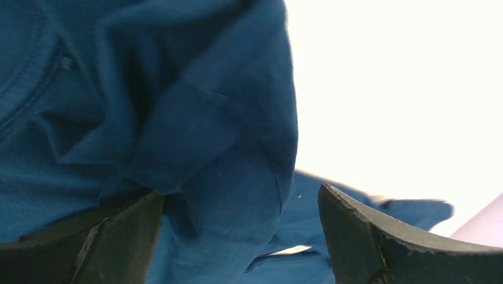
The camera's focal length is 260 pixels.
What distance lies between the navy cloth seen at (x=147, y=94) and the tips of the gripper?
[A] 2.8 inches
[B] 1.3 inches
A
